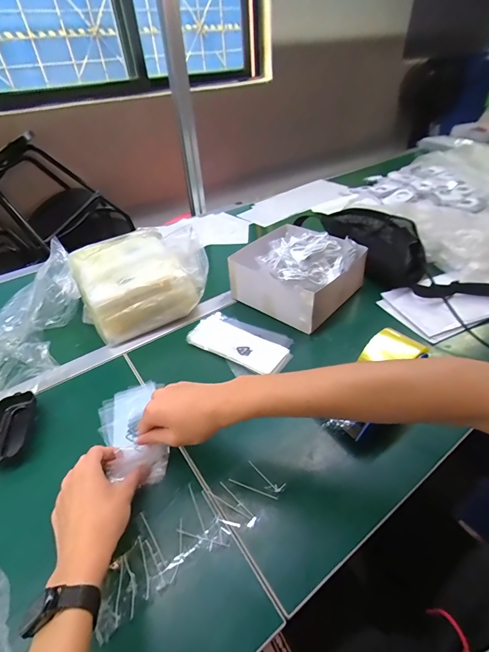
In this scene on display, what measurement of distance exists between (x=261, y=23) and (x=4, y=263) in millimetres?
1922

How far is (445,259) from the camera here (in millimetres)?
706

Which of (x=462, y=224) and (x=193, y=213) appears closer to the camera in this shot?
(x=462, y=224)

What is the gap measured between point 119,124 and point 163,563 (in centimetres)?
182.9

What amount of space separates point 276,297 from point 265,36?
2.051 m

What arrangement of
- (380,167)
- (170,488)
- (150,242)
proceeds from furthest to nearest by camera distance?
(380,167), (150,242), (170,488)

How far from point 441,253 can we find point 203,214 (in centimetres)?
70.8

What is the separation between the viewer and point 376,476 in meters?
0.416

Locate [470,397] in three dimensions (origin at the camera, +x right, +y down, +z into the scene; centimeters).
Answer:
(20.1, 6.3, 28.8)

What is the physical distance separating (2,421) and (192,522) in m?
0.330

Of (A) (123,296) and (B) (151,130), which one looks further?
(B) (151,130)

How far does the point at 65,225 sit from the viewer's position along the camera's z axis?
4.405 feet

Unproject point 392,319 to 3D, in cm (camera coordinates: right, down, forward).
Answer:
(28.0, -1.1, 61.4)

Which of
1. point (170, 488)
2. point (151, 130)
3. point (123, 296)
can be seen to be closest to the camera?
point (170, 488)

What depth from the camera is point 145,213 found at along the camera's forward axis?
203.8 centimetres

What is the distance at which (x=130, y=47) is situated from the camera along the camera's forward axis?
1.554 metres

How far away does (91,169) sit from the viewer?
5.836 feet

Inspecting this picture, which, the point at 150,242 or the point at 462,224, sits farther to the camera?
the point at 462,224

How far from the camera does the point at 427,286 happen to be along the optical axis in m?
0.628

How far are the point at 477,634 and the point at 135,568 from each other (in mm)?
448

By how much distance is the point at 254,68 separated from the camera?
212.8 centimetres

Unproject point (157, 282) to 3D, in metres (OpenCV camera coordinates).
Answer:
(-0.154, -0.077, 0.574)

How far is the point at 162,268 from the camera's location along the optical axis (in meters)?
0.592
